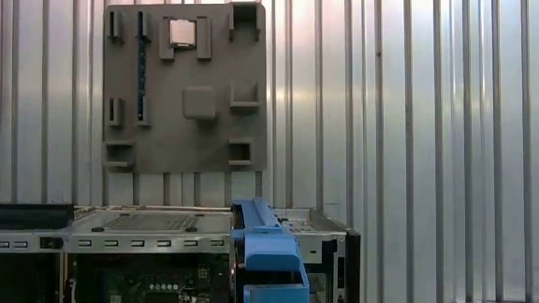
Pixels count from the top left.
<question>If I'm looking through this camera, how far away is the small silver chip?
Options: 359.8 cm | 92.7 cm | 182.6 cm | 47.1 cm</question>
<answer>47.1 cm</answer>
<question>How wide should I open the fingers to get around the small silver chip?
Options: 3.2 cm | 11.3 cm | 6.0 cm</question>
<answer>3.2 cm</answer>
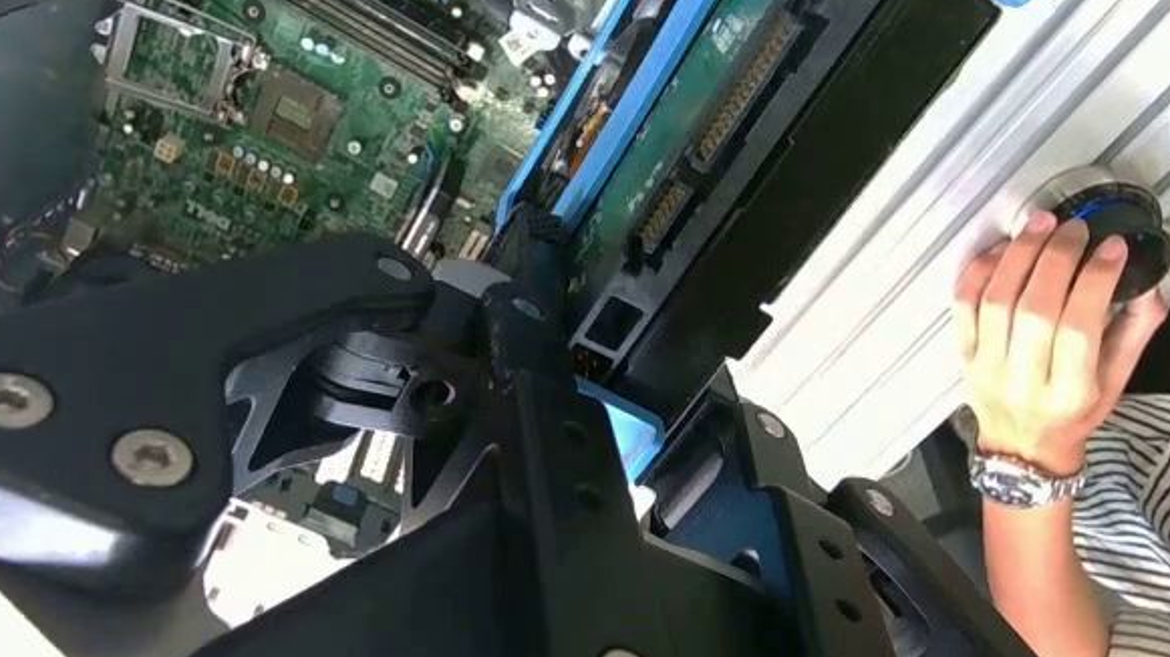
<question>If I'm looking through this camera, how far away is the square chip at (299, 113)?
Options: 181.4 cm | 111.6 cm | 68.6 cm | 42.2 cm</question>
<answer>42.2 cm</answer>
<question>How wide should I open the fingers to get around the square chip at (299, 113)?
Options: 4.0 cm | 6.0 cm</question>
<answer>4.0 cm</answer>
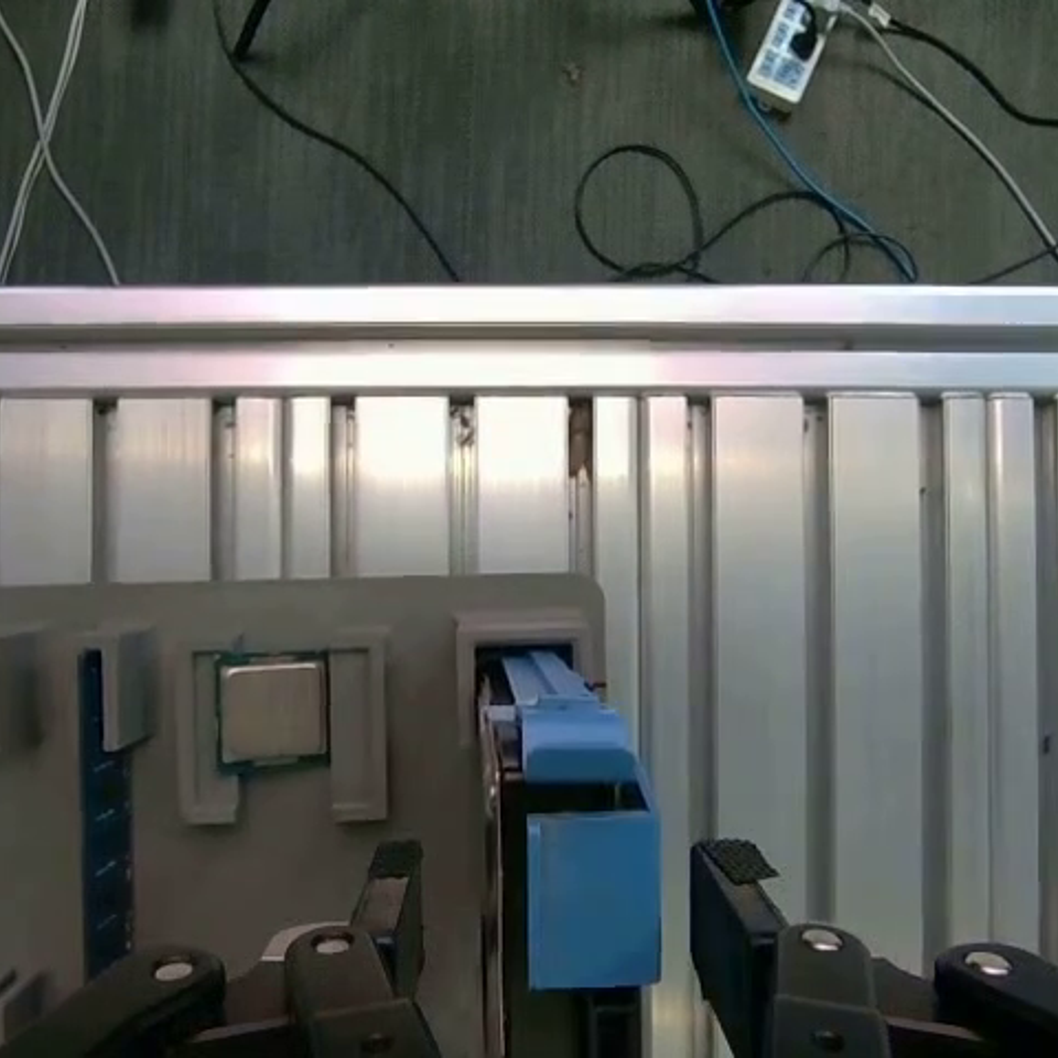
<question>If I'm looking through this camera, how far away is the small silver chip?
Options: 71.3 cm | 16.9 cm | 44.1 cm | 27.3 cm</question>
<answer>27.3 cm</answer>
